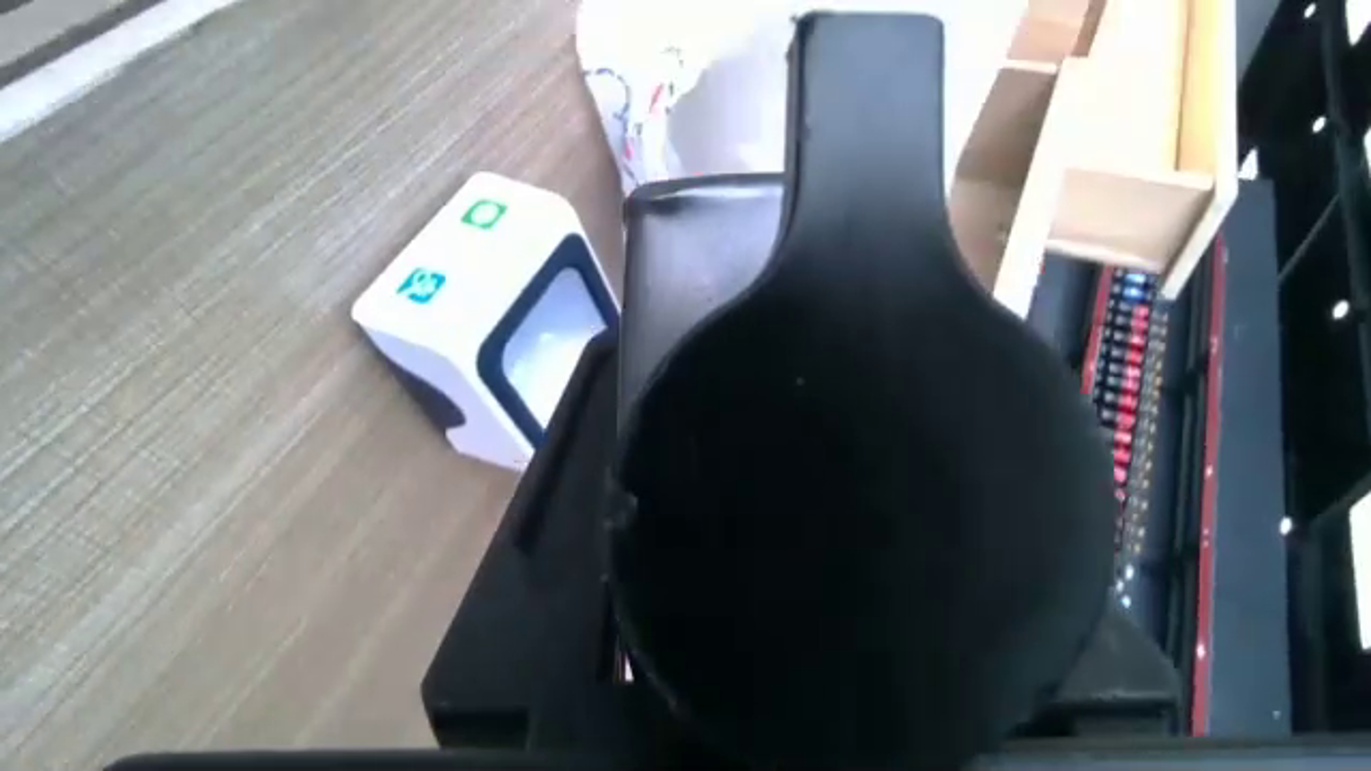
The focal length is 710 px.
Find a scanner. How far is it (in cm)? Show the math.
Pixel: (504, 311)
Edges: (434, 388), (581, 230)
Apparent size = √((581 − 434)² + (388 − 230)²) = 216 px
Actual size ≈ 9.7 cm
Depth = focal length × actual size ÷ apparent size = 710 × 9.7 ÷ 216 = 31.9 cm
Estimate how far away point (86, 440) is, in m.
0.218
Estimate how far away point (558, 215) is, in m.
0.311
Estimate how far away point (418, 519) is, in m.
0.377
